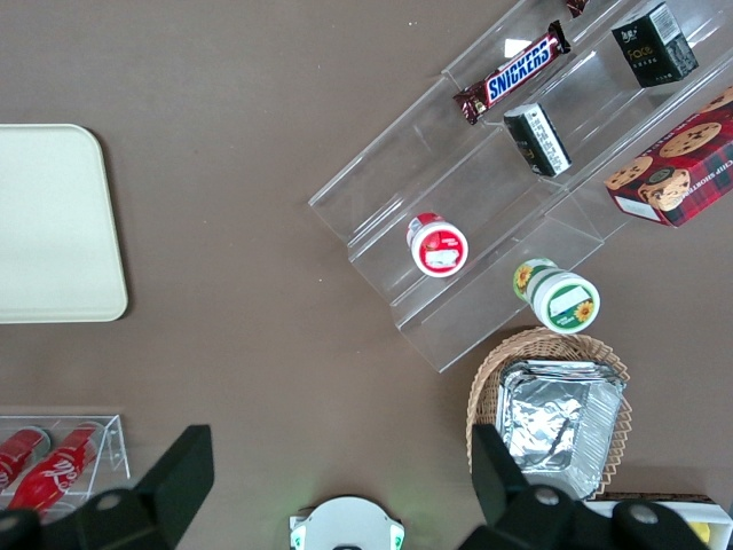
[INFO] the spot at <572, 148> vs the spot at <455, 425> nearer camera: the spot at <572, 148>
[INFO] the spot at <328, 260> range from camera: 60.8 cm
[INFO] the spot at <588, 93> depth estimate: 55.3 cm
[INFO] the spot at <267, 170> distance from lens: 56.9 cm
[INFO] estimated depth of the spot at <94, 301>: 61.1 cm
[INFO] camera depth of the spot at <488, 273>: 55.8 cm
[INFO] straight-line distance the spot at <267, 170> to the spot at <94, 301>: 29.6 cm
